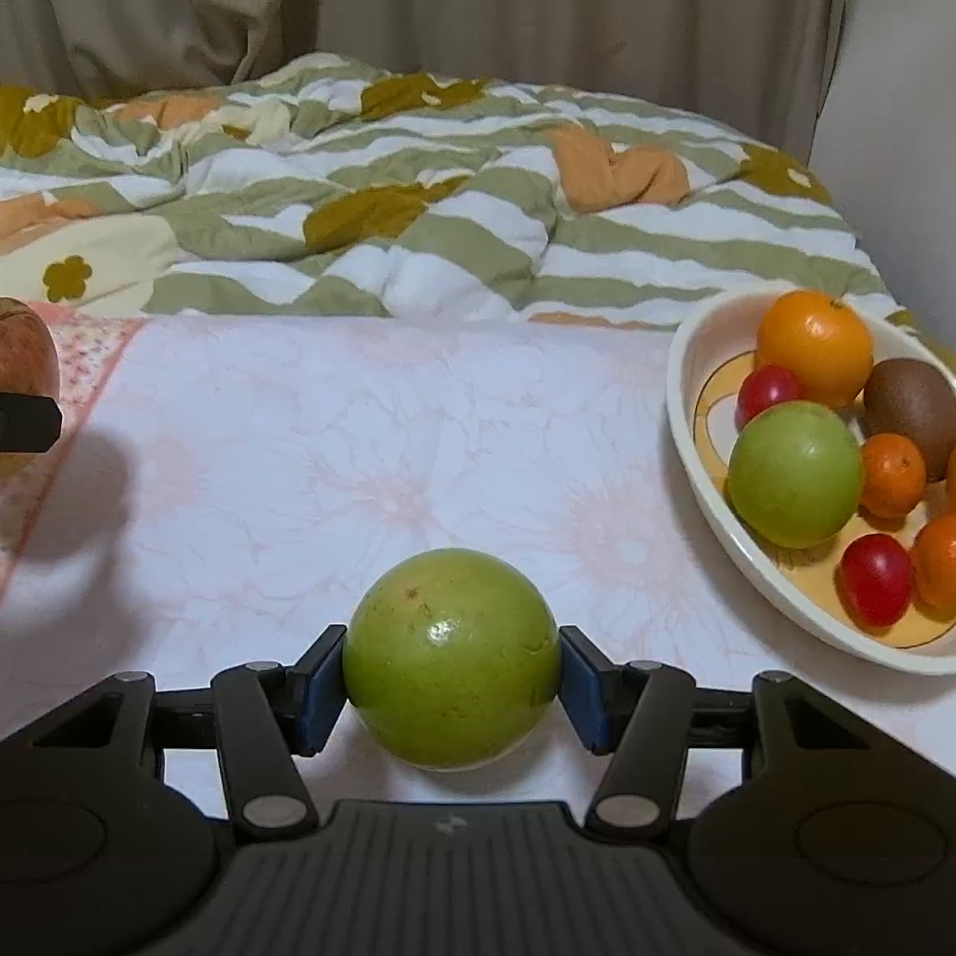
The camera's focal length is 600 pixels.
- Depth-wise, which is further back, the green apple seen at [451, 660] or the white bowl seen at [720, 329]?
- the white bowl
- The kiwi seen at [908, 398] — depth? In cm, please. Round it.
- 21 cm
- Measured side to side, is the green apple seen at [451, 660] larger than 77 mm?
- no
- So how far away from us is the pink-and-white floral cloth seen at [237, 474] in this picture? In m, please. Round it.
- 0.23 m
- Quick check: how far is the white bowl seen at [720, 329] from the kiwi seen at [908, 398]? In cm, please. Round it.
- 10 cm
